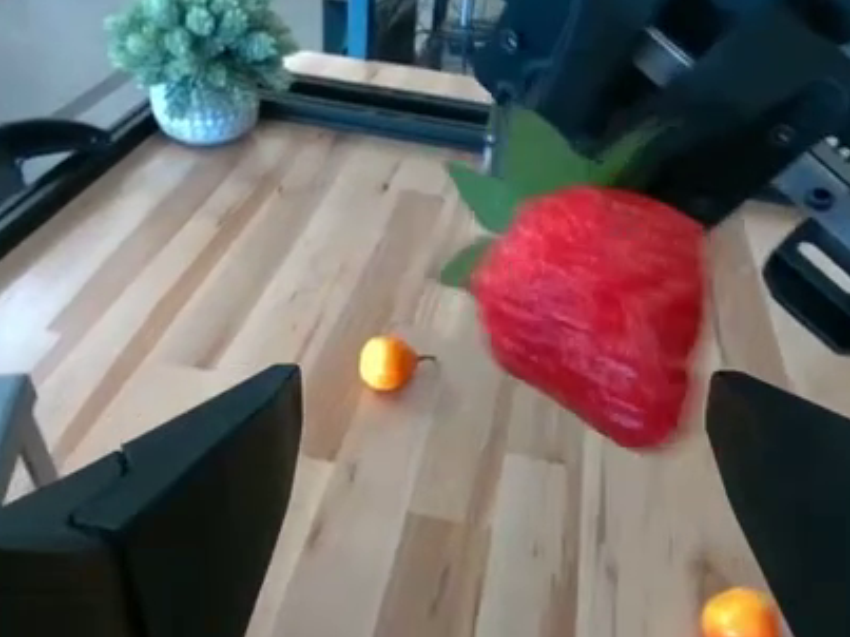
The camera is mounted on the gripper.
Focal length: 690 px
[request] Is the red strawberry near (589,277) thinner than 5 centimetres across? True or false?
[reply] true
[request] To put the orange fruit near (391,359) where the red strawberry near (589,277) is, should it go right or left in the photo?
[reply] right
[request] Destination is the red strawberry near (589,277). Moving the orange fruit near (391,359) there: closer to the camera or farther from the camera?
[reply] closer
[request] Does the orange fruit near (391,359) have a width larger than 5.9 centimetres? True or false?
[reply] false
